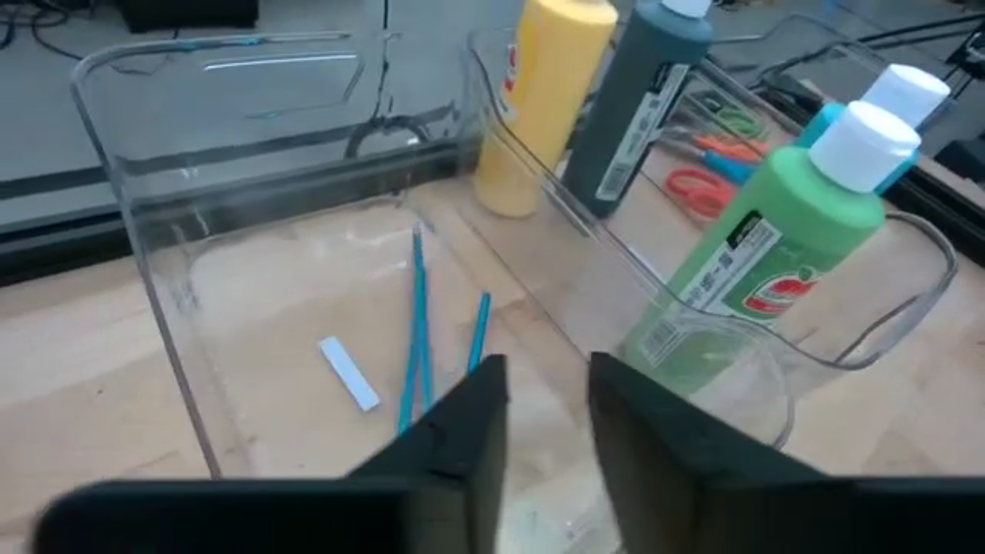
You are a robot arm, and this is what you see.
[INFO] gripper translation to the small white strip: left by 0.084 meters, then down by 0.073 meters, then forward by 0.121 meters
